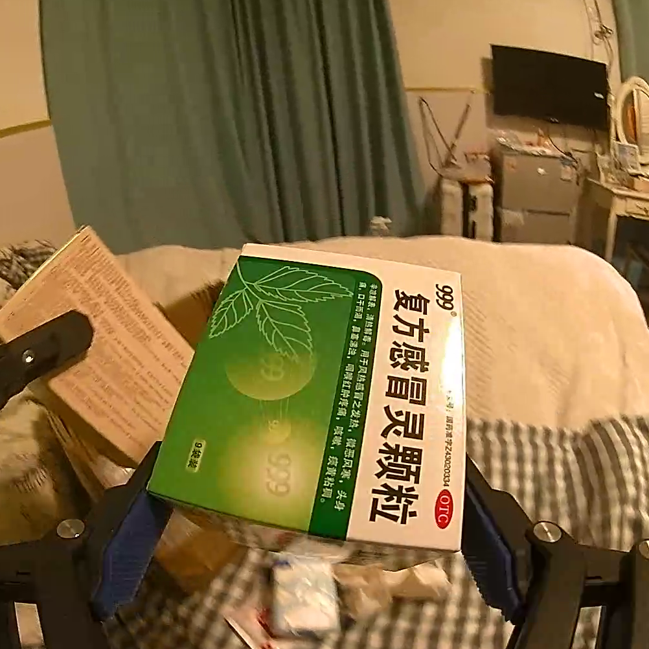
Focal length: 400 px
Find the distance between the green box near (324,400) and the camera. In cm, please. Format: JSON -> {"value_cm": 9.7}
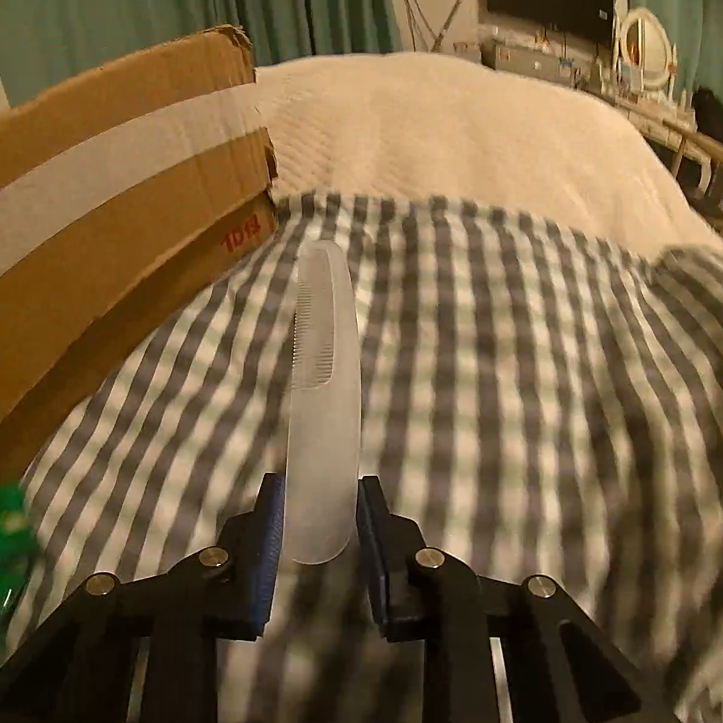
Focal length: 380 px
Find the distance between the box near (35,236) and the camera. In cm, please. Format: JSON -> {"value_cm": 10.1}
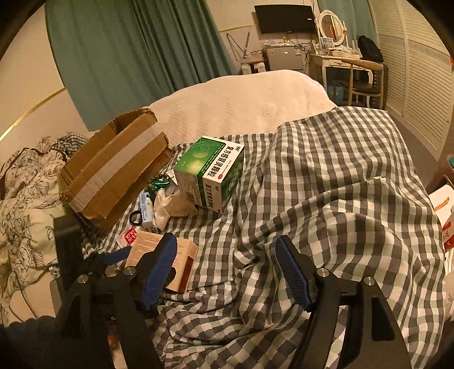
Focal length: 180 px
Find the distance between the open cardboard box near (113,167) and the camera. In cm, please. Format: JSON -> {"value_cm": 29.7}
